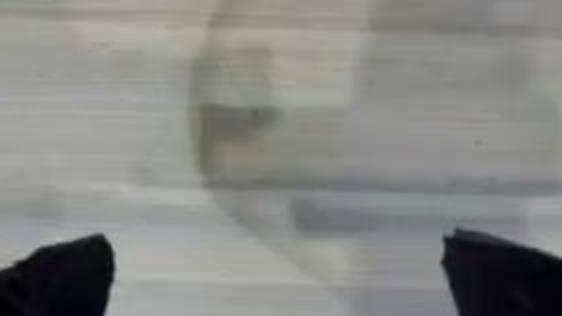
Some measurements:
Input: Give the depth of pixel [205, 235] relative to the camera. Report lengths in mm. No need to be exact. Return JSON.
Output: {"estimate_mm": 417}
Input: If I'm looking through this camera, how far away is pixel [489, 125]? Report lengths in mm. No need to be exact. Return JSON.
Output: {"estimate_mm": 406}
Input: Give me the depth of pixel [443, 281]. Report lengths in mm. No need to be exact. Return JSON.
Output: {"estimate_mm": 424}
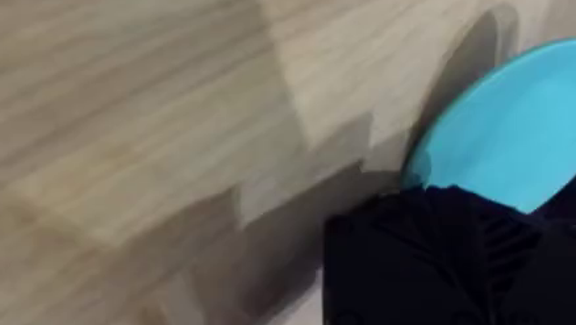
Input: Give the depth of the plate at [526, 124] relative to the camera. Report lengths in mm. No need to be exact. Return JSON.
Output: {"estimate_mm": 199}
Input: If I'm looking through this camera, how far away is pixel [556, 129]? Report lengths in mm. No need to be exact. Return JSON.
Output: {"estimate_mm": 205}
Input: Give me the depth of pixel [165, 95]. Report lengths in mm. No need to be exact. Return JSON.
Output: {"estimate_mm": 88}
